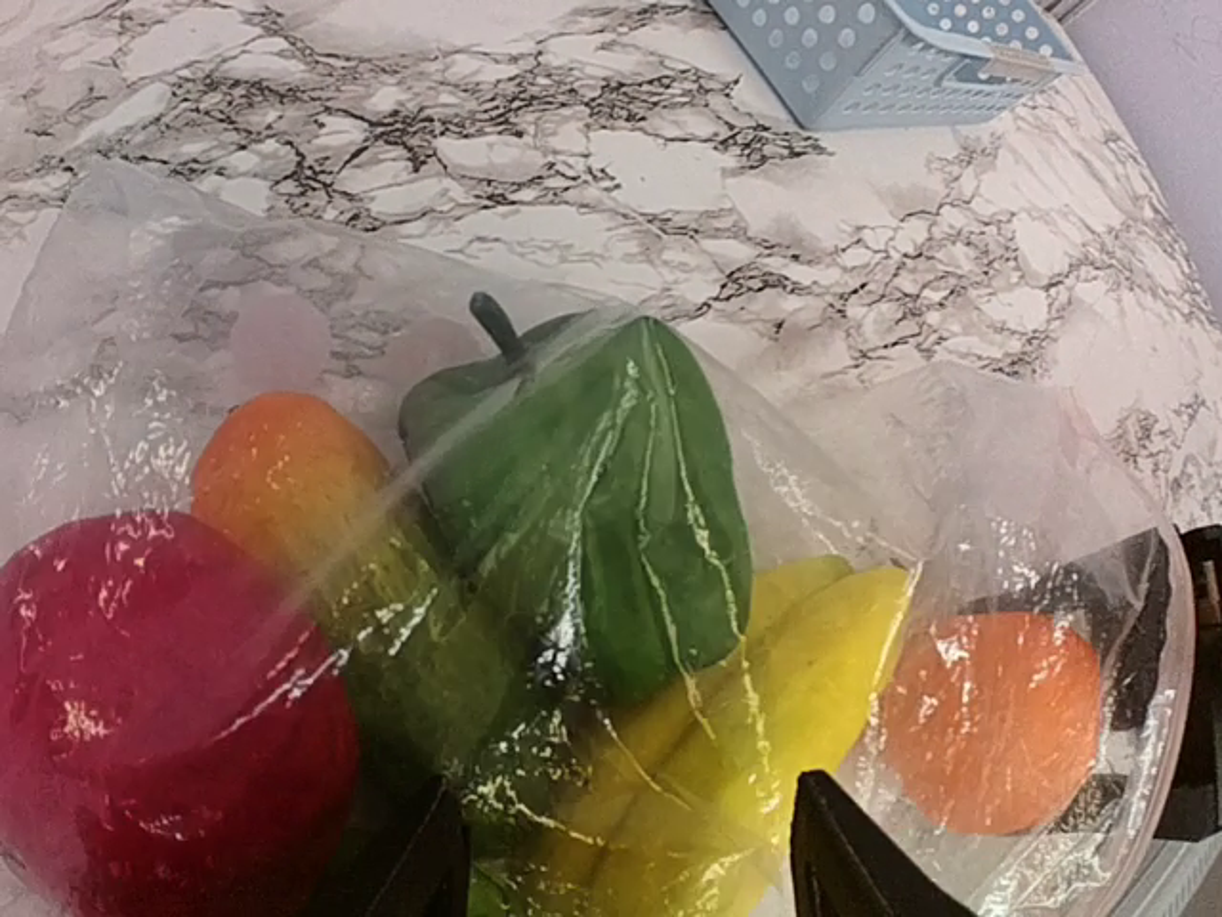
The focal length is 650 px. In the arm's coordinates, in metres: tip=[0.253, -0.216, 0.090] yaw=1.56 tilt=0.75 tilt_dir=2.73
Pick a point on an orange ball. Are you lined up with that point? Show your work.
Orange ball: pixel (1016, 765)
Spot straight below the gripper: (527, 731)
Offset right in the image ≈ 0.132 m
Offset up in the image ≈ -0.020 m
Image right, in the arm's axes = (cos(yaw), sin(yaw)) = (cos(1.56), sin(1.56)) = (0.011, 1.000)
Image up, in the arm's axes = (-sin(yaw), cos(yaw)) = (-1.000, 0.011)
Move = offset right · image right + offset up · image up = 0.132 · (0.011, 1.000) + (-0.020) · (-1.000, 0.011) = (0.021, 0.132) m
New position = tip + move = (0.253, -0.216) + (0.021, 0.132) = (0.274, -0.084) m
Length of the move = √(0.021² + 0.132²) = 0.134 m
Lined up (within 0.02 m)? 0.134 ≥ 0.02, so no
